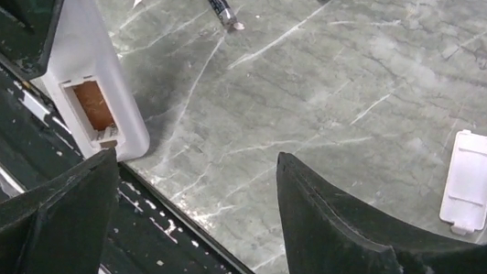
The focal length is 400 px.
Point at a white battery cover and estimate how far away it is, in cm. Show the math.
Position in the image: (470, 180)
Edge pixels: (459, 232), (479, 135)
Size in the image = √((479 − 459)² + (232 − 135)²) = 99 px
Physical size ≈ 6.0 cm
Depth = focal length × physical size / size in the image = 400 × 6.0 / 99 = 24.2 cm
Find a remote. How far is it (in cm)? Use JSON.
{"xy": [84, 43], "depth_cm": 23.1}
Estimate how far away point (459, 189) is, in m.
0.24
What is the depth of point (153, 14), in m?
0.32
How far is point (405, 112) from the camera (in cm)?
25.6
